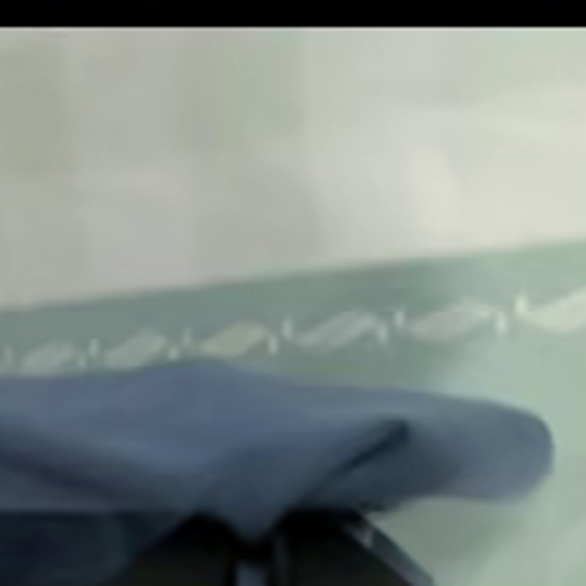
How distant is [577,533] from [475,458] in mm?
39

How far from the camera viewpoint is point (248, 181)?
260mm

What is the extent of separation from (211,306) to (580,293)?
0.118 meters

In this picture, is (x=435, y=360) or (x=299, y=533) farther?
(x=435, y=360)

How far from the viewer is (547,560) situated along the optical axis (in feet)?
0.824

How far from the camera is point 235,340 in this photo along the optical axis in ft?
0.879

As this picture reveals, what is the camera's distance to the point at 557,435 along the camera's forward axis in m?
0.246

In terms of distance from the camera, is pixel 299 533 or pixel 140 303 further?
pixel 140 303

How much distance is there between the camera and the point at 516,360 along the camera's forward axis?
247 millimetres

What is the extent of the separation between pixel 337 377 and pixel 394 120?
8.5 centimetres

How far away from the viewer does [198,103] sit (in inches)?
10.25

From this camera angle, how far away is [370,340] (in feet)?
0.843

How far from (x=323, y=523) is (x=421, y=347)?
10.2 cm

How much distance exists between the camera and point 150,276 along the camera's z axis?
0.272m

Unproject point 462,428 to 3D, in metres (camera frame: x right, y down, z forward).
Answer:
(0.054, 0.043, 0.249)

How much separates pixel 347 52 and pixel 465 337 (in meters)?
0.096

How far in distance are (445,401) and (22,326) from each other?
0.157 metres

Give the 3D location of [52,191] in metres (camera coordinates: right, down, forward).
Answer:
(-0.086, -0.036, 0.276)

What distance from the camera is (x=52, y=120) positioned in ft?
0.895

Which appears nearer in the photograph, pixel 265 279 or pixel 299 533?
pixel 299 533

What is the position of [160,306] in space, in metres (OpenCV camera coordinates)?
(-0.047, 0.005, 0.273)
